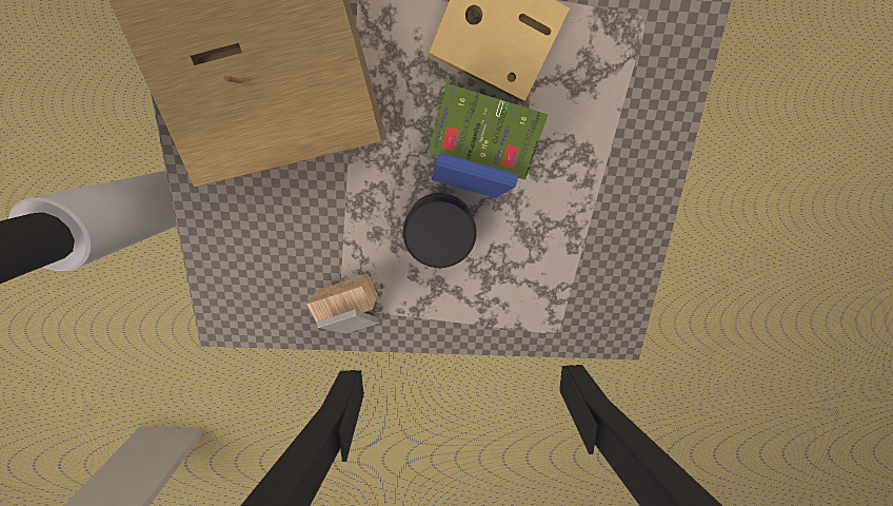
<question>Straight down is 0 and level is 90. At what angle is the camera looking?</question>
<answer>around 20 deg</answer>
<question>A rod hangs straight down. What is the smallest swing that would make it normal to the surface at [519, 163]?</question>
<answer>around 0 deg</answer>
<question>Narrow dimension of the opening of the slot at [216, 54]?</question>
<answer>around 0.009 metres</answer>
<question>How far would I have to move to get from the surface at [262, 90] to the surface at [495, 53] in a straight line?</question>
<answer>around 0.236 metres</answer>
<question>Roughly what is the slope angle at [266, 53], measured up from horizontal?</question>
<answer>around 0 deg</answer>
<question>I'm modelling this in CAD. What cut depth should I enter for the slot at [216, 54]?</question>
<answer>around 0.014 metres</answer>
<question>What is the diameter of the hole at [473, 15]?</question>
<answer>around 0.017 metres</answer>
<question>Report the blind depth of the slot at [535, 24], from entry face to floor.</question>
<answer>around 0.014 metres</answer>
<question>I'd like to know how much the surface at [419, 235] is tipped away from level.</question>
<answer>around 0 deg</answer>
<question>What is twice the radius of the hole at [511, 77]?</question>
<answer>around 0.009 metres</answer>
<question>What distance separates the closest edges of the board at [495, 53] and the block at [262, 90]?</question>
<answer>around 0.067 metres</answer>
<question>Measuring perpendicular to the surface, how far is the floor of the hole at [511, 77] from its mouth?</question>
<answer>around 0.010 metres</answer>
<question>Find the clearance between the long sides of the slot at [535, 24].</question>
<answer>around 0.007 metres</answer>
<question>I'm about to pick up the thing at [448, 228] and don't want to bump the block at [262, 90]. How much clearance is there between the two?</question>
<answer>around 0.076 metres</answer>
